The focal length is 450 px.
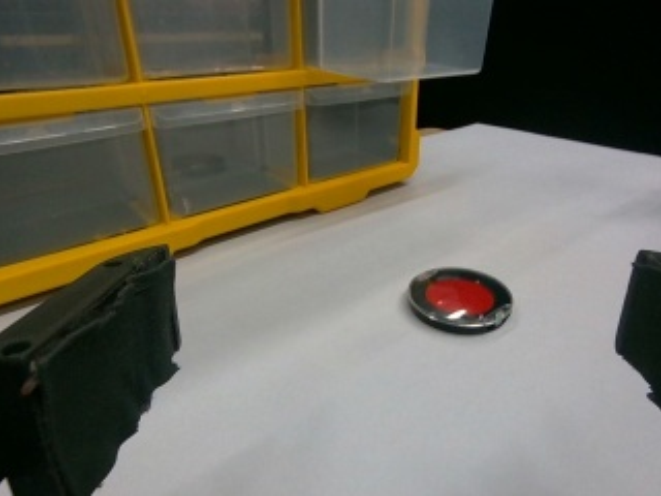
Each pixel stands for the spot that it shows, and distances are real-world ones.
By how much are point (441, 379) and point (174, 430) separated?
0.12 m

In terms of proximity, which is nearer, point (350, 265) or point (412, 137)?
point (350, 265)

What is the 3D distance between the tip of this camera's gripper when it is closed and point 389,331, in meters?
0.15

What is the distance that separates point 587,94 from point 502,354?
0.74m

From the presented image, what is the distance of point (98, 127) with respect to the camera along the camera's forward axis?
274mm

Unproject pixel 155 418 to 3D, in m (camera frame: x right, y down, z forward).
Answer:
(-0.077, 0.075, 0.202)

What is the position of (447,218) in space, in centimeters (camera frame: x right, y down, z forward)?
(10.3, -2.6, 39.1)

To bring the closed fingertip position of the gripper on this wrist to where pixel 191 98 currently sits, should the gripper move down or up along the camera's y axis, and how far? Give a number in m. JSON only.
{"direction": "up", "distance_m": 0.107}

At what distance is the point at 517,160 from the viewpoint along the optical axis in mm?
544

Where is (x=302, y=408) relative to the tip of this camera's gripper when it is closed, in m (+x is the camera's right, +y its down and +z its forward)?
(-0.028, 0.065, 0.092)

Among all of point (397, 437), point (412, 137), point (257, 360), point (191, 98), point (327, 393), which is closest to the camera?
point (397, 437)

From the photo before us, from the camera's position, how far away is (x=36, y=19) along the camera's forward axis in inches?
9.78

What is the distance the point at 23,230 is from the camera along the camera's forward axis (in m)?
0.28

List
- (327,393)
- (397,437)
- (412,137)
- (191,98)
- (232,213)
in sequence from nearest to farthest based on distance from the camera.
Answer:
(397,437) < (327,393) < (191,98) < (232,213) < (412,137)

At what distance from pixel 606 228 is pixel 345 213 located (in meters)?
0.22

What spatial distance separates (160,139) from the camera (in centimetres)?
30.4

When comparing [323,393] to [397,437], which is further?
[323,393]

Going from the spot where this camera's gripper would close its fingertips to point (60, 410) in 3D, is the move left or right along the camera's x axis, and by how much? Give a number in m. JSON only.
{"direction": "left", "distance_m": 0.052}

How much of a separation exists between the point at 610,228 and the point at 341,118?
0.25 metres

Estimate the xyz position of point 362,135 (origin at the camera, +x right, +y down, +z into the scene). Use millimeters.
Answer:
(30, -104, 415)

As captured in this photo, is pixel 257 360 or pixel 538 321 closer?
pixel 257 360

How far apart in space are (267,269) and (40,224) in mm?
141

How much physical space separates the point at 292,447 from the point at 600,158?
0.54 m

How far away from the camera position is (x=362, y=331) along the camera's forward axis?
0.829ft

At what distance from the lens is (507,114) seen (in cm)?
88.0

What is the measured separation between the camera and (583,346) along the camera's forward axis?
23.5 cm

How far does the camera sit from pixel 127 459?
18.3 centimetres
